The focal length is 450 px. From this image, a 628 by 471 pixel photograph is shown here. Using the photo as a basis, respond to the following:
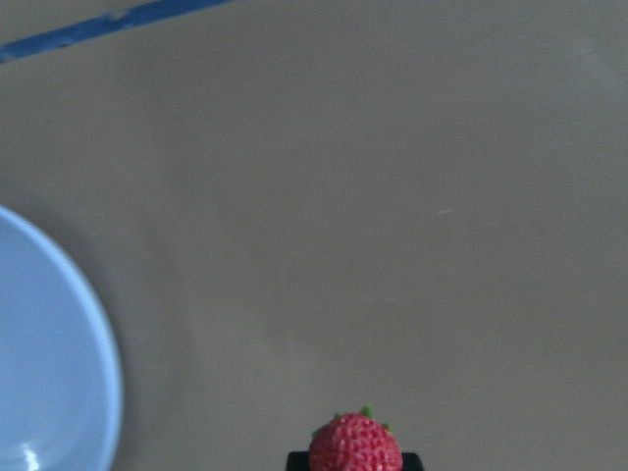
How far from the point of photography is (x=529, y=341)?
0.684 ft

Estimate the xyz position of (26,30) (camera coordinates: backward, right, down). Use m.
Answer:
(-0.245, -0.157, -0.110)

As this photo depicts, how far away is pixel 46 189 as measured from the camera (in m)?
0.249

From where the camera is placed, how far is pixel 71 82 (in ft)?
0.795

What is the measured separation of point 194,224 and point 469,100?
146mm

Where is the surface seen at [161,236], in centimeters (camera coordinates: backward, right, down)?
(-23.9, -8.1, 0.2)

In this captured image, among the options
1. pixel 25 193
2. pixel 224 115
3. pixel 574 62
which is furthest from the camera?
pixel 25 193

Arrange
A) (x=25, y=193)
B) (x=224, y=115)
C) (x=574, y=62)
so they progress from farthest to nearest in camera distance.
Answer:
(x=25, y=193) → (x=224, y=115) → (x=574, y=62)

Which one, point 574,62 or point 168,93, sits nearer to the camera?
point 574,62

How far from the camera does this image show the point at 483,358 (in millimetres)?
213

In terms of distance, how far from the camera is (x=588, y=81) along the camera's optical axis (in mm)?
196

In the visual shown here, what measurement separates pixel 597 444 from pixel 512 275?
8.6 centimetres

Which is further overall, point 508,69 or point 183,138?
point 183,138

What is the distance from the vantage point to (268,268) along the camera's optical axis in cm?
23.0

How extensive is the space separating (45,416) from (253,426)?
0.119 meters

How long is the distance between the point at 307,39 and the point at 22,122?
164 mm

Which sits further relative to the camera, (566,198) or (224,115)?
(224,115)

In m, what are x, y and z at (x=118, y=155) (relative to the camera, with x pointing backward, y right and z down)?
(-0.240, -0.104, -0.042)

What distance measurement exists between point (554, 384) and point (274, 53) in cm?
20.4

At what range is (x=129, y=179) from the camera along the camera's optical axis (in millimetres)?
240

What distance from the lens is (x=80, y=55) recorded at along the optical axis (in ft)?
0.788

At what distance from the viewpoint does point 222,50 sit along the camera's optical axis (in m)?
0.225

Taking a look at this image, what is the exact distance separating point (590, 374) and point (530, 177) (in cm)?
9.3
